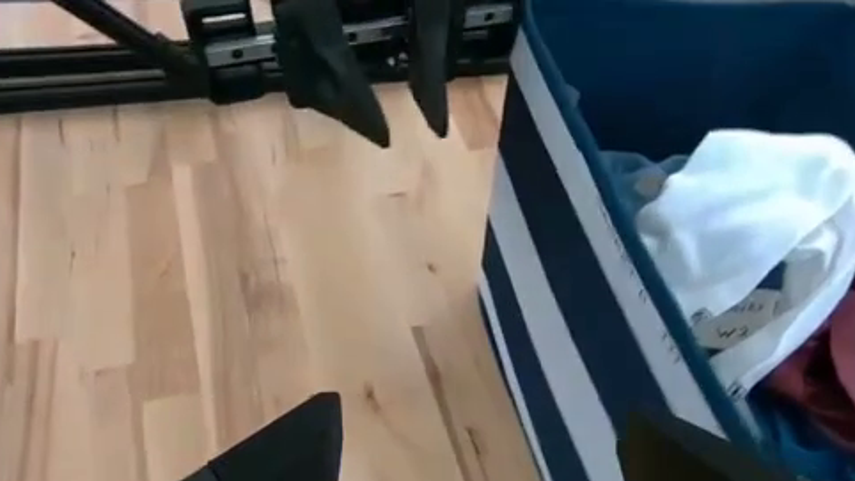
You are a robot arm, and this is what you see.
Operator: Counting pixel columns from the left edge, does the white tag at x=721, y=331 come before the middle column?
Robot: no
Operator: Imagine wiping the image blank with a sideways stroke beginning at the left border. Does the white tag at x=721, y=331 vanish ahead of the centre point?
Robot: no
